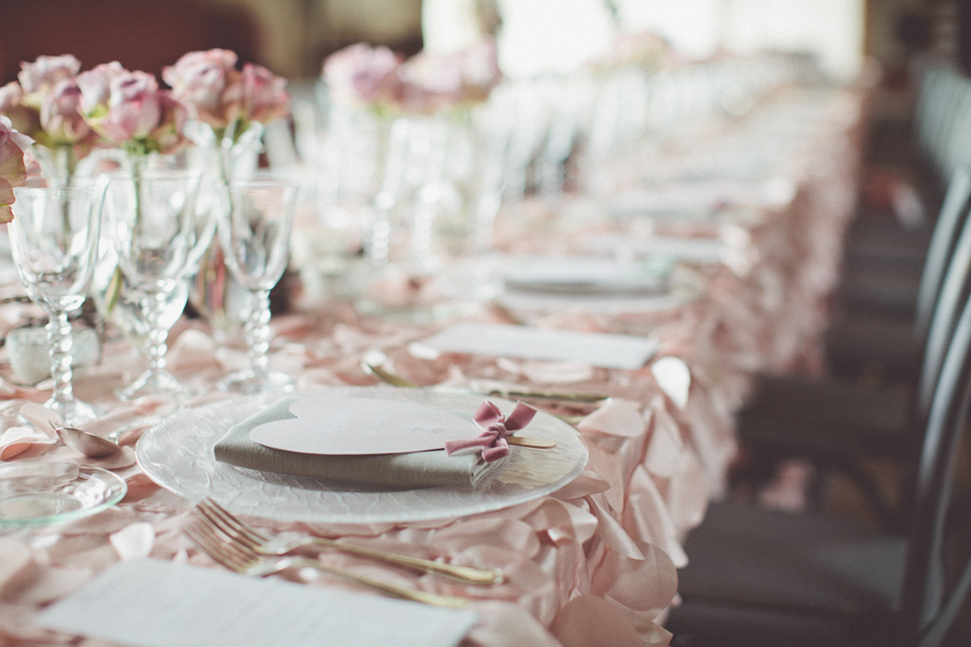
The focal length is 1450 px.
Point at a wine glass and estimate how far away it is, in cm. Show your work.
Position in the image: (58, 271)
Opposite edges: (54, 186), (66, 423)
Size in pixels = sqrt((66 - 54)^2 + (423 - 186)^2) = 237 px
True size ≈ 18.2 cm
Depth = focal length * true size / size in pixels = 1450 * 18.2 / 237 = 111.4 cm
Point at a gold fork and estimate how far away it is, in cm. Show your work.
Position in the image: (287, 546)
Opposite edges: (202, 519), (500, 579)
Size in pixels = sqrt((500 - 202)^2 + (579 - 519)^2) = 304 px
True size ≈ 19.2 cm
Depth = focal length * true size / size in pixels = 1450 * 19.2 / 304 = 91.6 cm
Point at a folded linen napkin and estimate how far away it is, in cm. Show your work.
Position in the image: (351, 464)
Opposite edges: (217, 442), (499, 468)
Size in pixels = sqrt((499 - 217)^2 + (468 - 442)^2) = 283 px
True size ≈ 18.9 cm
Depth = focal length * true size / size in pixels = 1450 * 18.9 / 283 = 96.8 cm
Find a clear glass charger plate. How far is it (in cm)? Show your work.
Position in the image: (351, 501)
Opposite edges: (139, 462), (582, 468)
Size in pixels = sqrt((582 - 139)^2 + (468 - 462)^2) = 443 px
True size ≈ 30.0 cm
Depth = focal length * true size / size in pixels = 1450 * 30.0 / 443 = 98.2 cm
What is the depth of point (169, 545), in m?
0.92
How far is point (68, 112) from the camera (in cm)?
124.3
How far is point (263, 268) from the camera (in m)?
1.29
